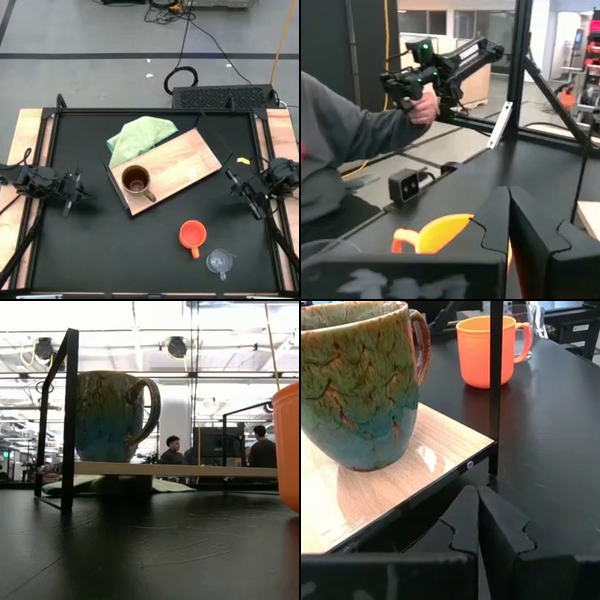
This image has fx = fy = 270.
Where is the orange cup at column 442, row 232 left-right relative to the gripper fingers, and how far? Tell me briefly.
Something like 4.8cm left.
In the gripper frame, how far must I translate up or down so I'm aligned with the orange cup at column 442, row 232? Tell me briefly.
About 11.6cm down.
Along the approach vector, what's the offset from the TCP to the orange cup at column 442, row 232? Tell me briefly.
Approximately 12.8cm.
